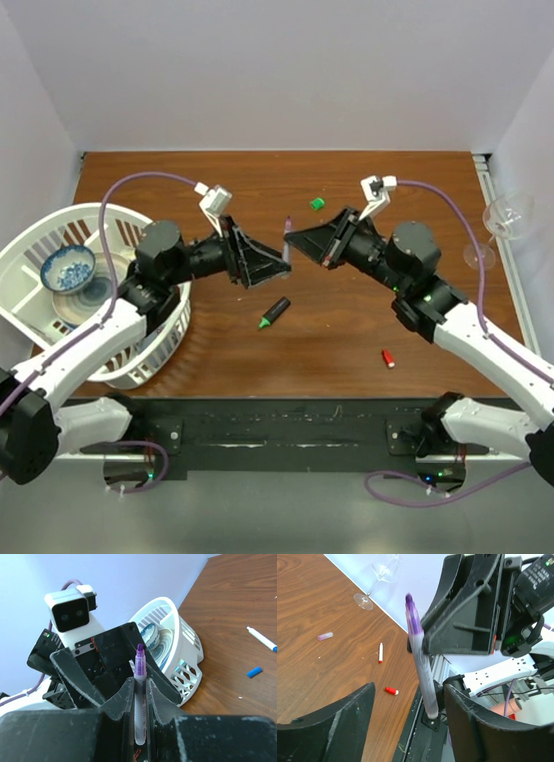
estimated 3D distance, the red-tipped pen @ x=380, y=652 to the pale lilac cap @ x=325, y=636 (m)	0.171
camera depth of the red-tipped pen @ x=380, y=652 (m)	0.556
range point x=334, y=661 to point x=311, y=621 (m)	0.130
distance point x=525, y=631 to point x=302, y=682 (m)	0.437
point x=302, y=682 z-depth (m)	0.354
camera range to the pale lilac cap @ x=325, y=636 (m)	0.444
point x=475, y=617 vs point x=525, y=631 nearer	point x=475, y=617
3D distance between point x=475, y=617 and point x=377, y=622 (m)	0.525
